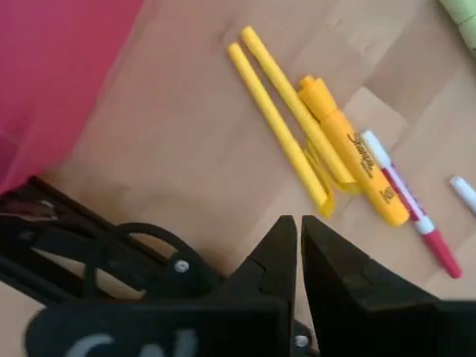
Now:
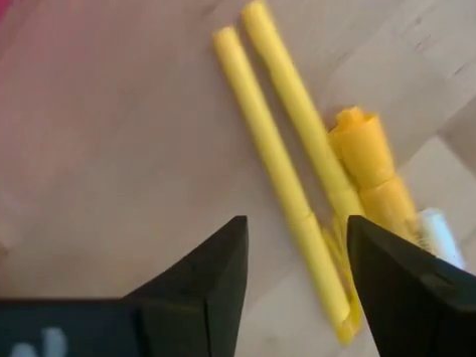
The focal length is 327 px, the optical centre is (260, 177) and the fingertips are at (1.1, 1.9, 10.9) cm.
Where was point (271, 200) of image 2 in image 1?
[270, 136]
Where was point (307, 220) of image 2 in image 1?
[291, 144]
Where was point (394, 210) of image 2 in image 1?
[340, 131]
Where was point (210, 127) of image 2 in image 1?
[231, 98]
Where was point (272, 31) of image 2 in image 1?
[258, 42]
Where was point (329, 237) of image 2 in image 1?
[308, 154]
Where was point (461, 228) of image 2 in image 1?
[387, 140]
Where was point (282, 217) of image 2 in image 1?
[278, 144]
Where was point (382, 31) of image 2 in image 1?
[320, 31]
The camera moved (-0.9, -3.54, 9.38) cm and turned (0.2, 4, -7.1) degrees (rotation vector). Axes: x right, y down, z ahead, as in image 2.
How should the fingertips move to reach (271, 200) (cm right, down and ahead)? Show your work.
In image 1: (270, 136)
Lens distortion: small
Corrected for the turn = (270, 136) rotated by (-0.2, -4, 7.1) degrees = (252, 137)
Disparity in y = 137 − 200 = -63 px
Pixels from centre = 137 − 177 = -40 px
Depth = (focal length × move down − pixels from centre × move ahead) ÷ disparity = (327 × (-3.54) − (-40) × 9.38) ÷ (-63) = (-1157.58 − (-375.2)) ÷ (-63) = -782.38 ÷ (-63) = 12.4 cm
Right of the camera = (x − centre x) × depth ÷ focal length = (271 − 260) × 12.4 ÷ 327 = 0.4 cm
Down from the camera = (y − centre y) × depth ÷ focal length = (200 − 177) × 12.4 ÷ 327 = 0.9 cm
From the fingertips = (right, down, depth) − fingertips = (0.4, 0.9, 12.4) − (1.1, 1.9, 10.9) = (-0.7, -1.0, 1.5) cm
Would closing now pinch that exact spot? no
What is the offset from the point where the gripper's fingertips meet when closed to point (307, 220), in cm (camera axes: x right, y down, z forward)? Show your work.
In image 1: (291, 144)
Lens distortion: small
Corrected for the turn = (291, 144) rotated by (-0.2, -4, 7.1) degrees = (272, 148)
Disparity in y = 148 − 220 = -72 px
Pixels from centre = 148 − 177 = -29 px
Depth = (focal length × move down − pixels from centre × move ahead) ÷ disparity = (327 × (-3.54) − (-29) × 9.38) ÷ (-72) = (-1157.58 − (-272.02)) ÷ (-72) = -885.56 ÷ (-72) = 12.3 cm
Right of the camera = (x − centre x) × depth ÷ focal length = (307 − 260) × 12.3 ÷ 327 = 1.8 cm
Down from the camera = (y − centre y) × depth ÷ focal length = (220 − 177) × 12.3 ÷ 327 = 1.6 cm
From the fingertips = (right, down, depth) − fingertips = (1.8, 1.6, 12.3) − (1.1, 1.9, 10.9) = (0.7, -0.3, 1.4) cm
Would closing now pinch that exact spot? maybe
